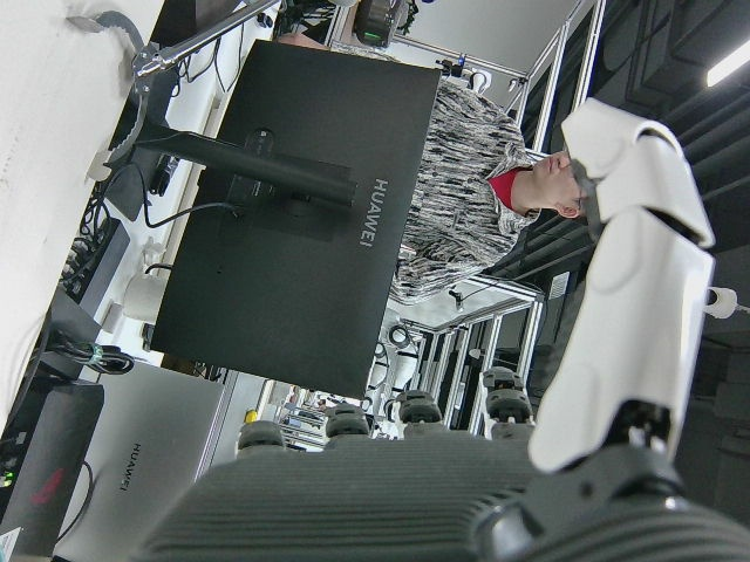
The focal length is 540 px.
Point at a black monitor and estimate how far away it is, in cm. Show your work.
Pixel: (277, 295)
Opposite edges: (256, 374), (334, 53)
Apparent size = √((334 - 256)² + (374 - 53)²) = 330 px
Actual size ≈ 51.4 cm
Distance from the camera = focal length × actual size / apparent size = 540 × 51.4 / 330 = 84.1 cm
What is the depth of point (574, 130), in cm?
17.9
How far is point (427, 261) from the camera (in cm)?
156.5
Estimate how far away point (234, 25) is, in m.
0.76
